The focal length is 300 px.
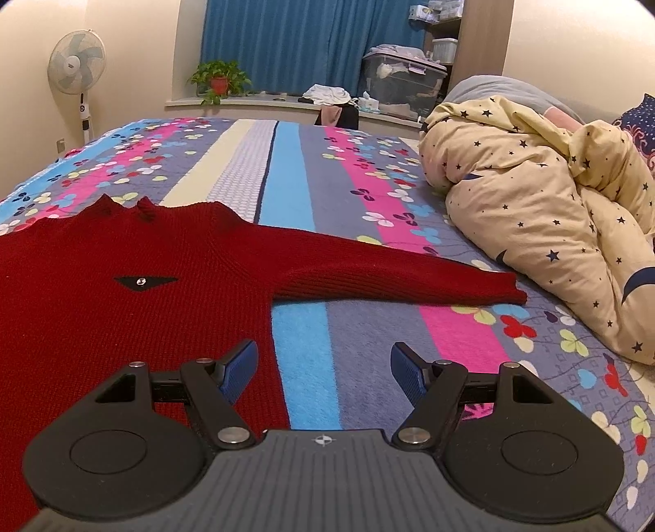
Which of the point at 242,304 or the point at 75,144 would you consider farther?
the point at 75,144

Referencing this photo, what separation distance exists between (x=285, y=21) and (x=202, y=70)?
2.778ft

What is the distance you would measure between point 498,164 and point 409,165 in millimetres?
573

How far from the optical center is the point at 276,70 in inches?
84.31

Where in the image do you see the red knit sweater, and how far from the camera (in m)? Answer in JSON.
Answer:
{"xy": [123, 295], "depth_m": 0.309}

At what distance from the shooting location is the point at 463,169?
612 mm

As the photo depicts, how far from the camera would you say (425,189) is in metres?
0.86

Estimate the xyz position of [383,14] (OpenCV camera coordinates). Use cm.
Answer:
(51.5, -224.0, 190.3)

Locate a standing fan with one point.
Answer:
(78, 70)

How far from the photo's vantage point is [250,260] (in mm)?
395

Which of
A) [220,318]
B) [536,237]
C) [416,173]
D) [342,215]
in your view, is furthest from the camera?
[416,173]

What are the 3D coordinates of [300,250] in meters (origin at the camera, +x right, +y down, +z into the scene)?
(-0.033, -0.034, 0.434)

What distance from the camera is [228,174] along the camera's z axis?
0.72 meters

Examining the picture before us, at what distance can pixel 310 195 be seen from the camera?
67.2cm

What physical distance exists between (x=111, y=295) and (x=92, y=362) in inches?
4.00

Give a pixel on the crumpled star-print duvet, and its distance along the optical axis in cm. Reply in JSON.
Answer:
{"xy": [553, 229], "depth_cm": 45.0}

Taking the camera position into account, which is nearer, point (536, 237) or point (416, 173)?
point (536, 237)

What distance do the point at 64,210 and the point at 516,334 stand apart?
2.902 feet

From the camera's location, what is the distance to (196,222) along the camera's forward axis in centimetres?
43.0

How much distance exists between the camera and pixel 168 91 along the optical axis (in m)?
1.61
